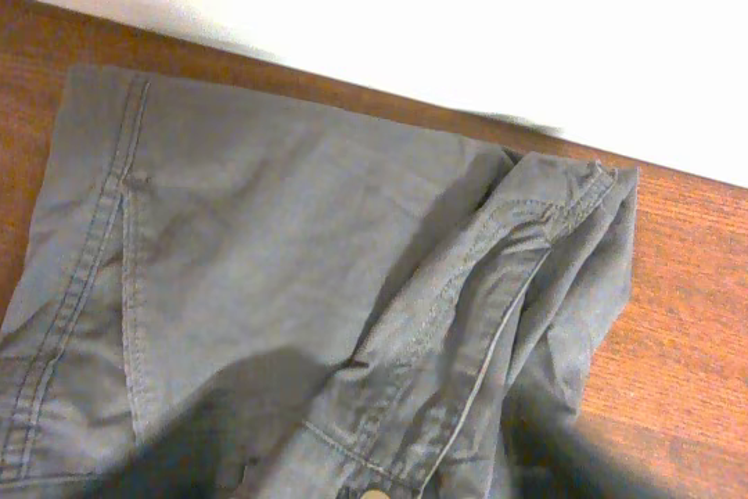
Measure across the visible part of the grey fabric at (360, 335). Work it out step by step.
Physical size: about 27.6 cm
Endpoints: (20, 278), (586, 373)
Apparent size = sqrt((586 - 20)^2 + (373 - 278)^2) = 574 px
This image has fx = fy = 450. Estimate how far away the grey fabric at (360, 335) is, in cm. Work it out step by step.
Depth = focal length * physical size / apparent size = 450 * 27.6 / 574 = 21.6 cm
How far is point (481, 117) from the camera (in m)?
0.263
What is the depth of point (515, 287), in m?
0.212
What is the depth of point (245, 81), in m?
0.268
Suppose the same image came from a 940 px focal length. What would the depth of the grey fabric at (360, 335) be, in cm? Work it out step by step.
Depth = focal length * physical size / apparent size = 940 * 27.6 / 574 = 45.2 cm
